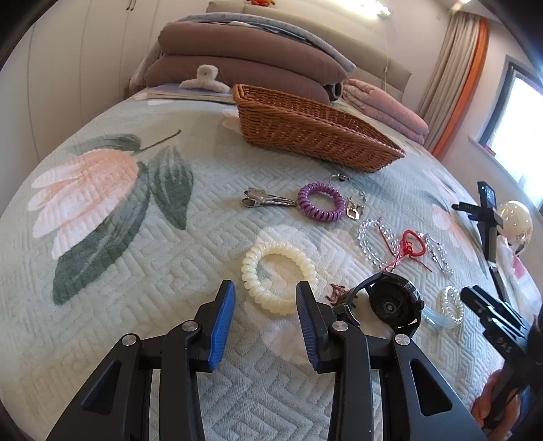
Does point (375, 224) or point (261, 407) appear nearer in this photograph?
point (261, 407)

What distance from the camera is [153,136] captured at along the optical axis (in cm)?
23.7

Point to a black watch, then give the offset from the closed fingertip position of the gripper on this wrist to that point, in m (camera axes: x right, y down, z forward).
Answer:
[390, 304], offset (0.092, 0.018, -0.001)

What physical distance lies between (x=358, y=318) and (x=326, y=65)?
734 mm

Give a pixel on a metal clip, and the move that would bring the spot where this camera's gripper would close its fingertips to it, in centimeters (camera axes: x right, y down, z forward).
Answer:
(265, 202), offset (-0.2, -6.2, 6.0)

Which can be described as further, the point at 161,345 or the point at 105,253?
the point at 105,253

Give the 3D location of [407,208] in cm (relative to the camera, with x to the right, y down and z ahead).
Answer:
(22.7, -3.9, 28.3)

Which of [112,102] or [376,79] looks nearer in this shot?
[112,102]

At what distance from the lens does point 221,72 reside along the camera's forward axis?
0.474m

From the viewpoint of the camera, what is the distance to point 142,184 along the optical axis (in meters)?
0.171

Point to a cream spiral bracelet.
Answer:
[277, 273]

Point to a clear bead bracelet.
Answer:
(372, 243)

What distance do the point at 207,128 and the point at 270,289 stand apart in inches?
10.50

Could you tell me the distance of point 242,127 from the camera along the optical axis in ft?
0.834

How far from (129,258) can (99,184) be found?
0.343ft

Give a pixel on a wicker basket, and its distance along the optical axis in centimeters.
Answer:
(305,129), 23.5 centimeters

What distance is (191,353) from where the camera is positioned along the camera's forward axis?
6.4 cm

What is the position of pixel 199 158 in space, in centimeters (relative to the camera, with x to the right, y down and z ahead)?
(-7.8, -8.4, 22.0)

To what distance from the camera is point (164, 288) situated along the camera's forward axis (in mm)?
117

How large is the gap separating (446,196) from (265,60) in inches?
27.18

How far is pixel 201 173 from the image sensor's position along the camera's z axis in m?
0.203

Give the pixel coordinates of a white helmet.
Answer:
(514, 221)

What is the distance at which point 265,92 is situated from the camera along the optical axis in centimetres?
33.4
